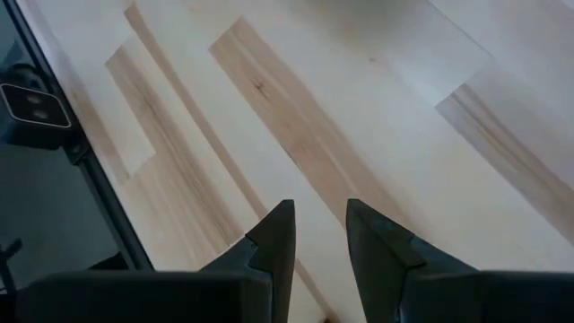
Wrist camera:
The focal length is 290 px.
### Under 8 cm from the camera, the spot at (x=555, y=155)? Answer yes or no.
No.

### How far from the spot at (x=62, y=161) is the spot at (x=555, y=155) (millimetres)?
Estimated: 378 mm.

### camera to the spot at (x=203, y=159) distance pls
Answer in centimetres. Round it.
Roughly 23 cm from the viewpoint.

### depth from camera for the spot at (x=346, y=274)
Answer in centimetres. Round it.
I'd estimate 18 cm.

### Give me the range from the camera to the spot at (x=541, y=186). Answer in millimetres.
I'd say 156 mm.

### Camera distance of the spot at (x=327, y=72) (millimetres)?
Maybe 201 mm.

